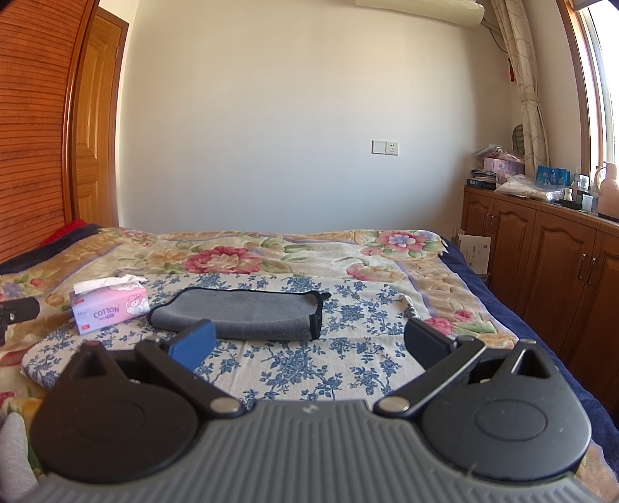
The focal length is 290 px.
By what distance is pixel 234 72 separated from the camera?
1544 mm

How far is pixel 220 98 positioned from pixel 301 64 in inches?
22.11

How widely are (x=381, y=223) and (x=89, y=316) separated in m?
1.688

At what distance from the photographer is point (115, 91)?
58.29 inches

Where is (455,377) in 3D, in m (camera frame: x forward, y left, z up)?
(0.063, -0.037, -0.032)

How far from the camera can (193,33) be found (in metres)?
1.439

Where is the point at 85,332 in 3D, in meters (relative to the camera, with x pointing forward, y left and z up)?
(0.372, 0.396, -0.138)

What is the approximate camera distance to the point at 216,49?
148.8 cm

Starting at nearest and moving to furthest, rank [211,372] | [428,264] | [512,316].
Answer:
[211,372] < [512,316] < [428,264]

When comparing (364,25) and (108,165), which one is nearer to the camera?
(364,25)

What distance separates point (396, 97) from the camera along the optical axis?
156.7 cm

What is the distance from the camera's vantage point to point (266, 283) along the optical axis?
0.654m

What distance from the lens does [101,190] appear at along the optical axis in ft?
5.197

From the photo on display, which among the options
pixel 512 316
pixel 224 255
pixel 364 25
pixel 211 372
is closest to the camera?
pixel 211 372

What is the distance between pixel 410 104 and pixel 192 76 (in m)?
1.461

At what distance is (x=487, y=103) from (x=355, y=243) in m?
1.551

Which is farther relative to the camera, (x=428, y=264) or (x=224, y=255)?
(x=224, y=255)

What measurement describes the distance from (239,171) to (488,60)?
1.958 meters

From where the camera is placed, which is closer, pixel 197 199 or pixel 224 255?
pixel 224 255

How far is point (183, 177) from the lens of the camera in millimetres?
1765

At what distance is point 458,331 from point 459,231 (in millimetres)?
1515

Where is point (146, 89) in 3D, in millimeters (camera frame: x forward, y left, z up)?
(1561, 1192, 1183)

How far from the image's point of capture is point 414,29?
1396mm
